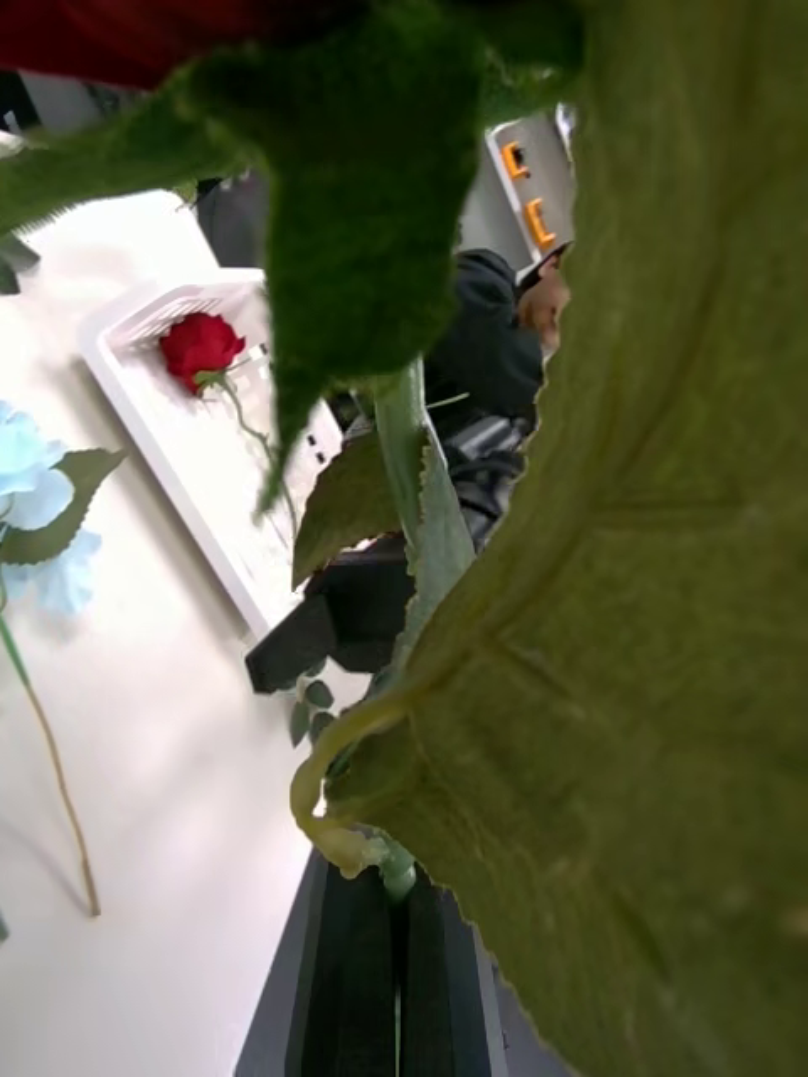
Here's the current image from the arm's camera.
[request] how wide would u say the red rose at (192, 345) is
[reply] About 80 millimeters
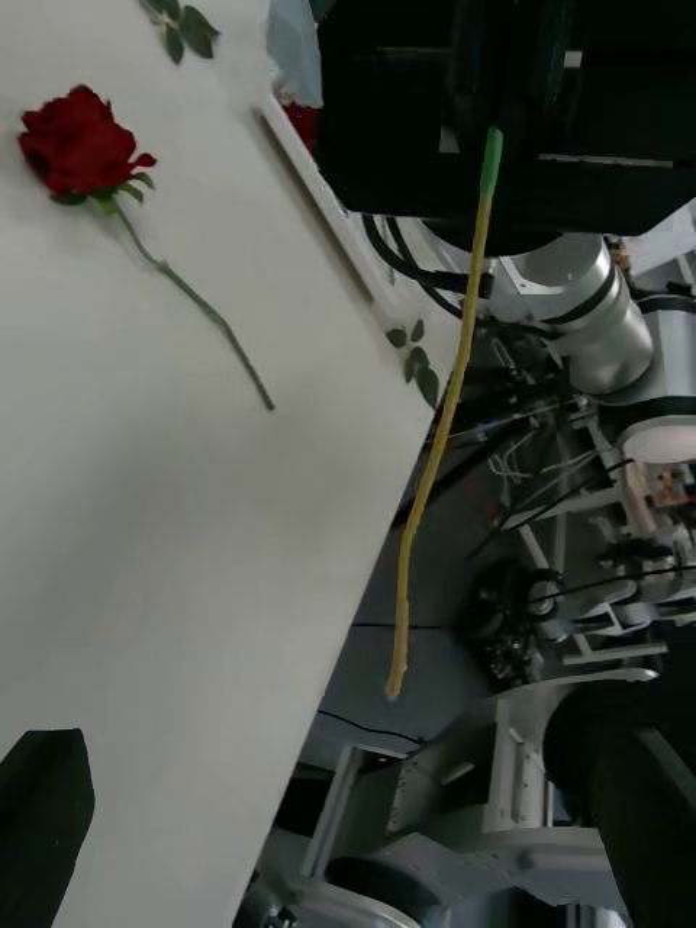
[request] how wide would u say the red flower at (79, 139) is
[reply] About 70 millimeters
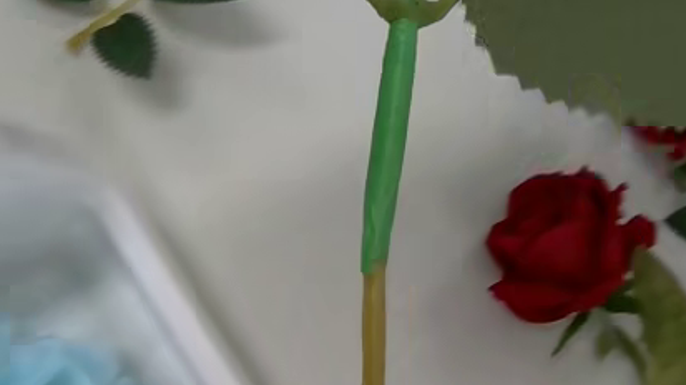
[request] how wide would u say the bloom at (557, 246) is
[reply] About 90 millimeters
